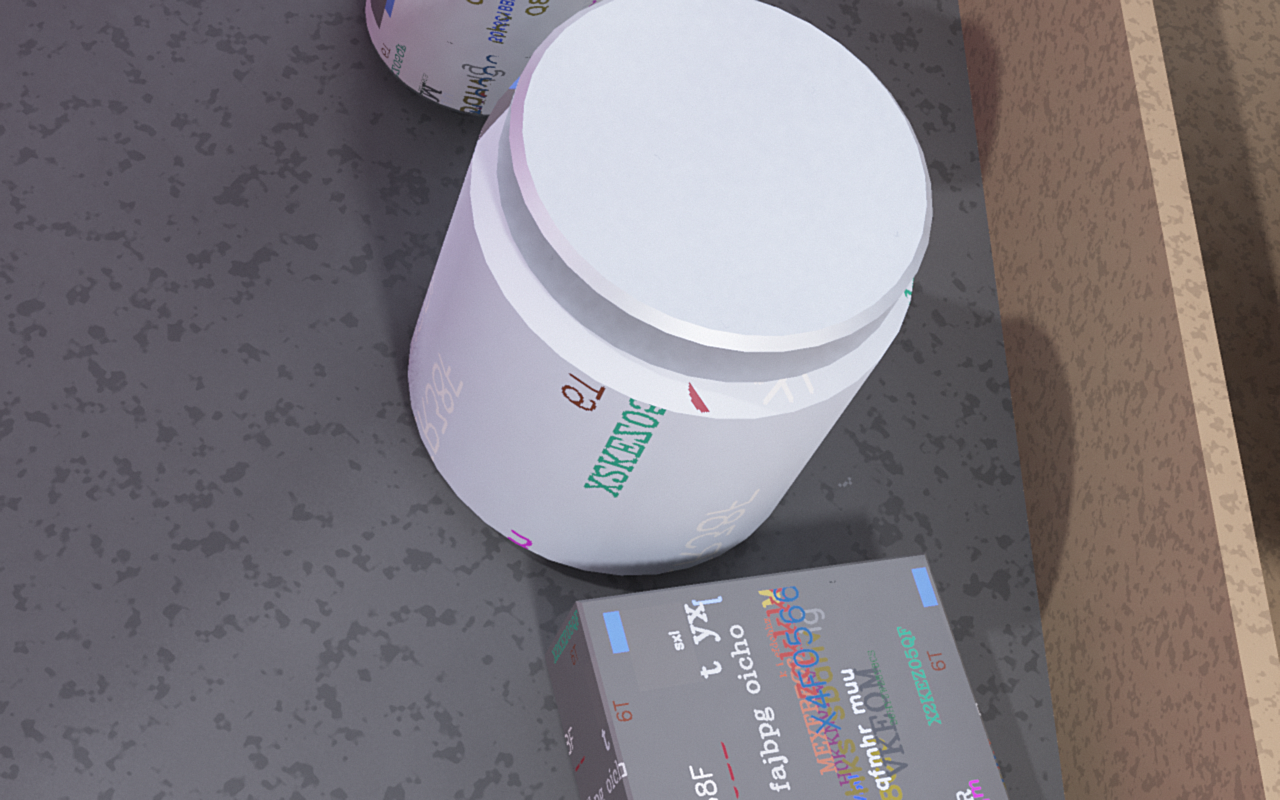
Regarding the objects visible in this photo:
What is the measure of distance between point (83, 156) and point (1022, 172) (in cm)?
21.6

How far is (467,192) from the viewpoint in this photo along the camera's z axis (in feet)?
1.31

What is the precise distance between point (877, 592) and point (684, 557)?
0.04m

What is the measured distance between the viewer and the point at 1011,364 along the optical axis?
0.50 meters

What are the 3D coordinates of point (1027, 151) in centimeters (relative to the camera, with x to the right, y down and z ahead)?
(9.2, -5.9, 50.4)

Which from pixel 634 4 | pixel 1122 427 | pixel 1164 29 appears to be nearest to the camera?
pixel 634 4

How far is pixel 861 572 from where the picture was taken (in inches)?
16.93

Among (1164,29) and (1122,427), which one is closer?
(1122,427)

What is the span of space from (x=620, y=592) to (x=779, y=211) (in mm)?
100

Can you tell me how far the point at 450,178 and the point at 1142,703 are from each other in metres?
0.19

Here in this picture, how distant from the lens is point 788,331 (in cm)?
37.3

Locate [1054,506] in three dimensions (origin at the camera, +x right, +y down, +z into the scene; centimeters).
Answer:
(9.1, 2.3, 47.0)

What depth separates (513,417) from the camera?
1.332 feet

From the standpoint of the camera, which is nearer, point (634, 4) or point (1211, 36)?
point (634, 4)

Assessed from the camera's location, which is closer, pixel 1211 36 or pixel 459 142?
pixel 459 142

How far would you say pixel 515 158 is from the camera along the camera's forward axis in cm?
37.8

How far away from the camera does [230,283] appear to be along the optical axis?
1.502 feet

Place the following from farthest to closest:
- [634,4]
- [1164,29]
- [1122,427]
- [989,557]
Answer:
[1164,29]
[989,557]
[1122,427]
[634,4]

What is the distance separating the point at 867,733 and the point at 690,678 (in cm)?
3.6

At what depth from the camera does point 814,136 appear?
397mm

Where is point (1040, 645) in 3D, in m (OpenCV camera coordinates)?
(0.088, 0.054, 0.467)

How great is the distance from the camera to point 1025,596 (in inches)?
18.59

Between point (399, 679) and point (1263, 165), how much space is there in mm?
273
